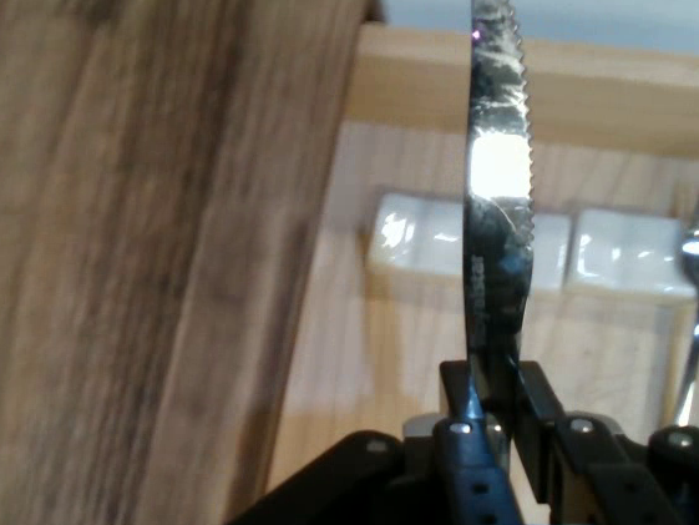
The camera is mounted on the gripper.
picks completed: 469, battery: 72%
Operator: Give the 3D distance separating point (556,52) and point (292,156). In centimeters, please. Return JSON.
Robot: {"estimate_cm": 13.1}
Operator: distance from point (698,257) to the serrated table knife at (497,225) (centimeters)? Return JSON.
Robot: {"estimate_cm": 26.2}
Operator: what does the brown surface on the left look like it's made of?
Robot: It looks like wood, or a wood-grain finish.
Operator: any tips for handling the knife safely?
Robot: Keep the serrated edge turned away from people and hold it firmly so it doesn't slip or twist.
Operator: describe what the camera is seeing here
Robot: A black gripper holds a shiny serrated knife upright over a light wooden surface with glossy white pieces on it, next to a darker brown wood-grain surface.
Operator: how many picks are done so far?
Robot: 469 picks have been completed.
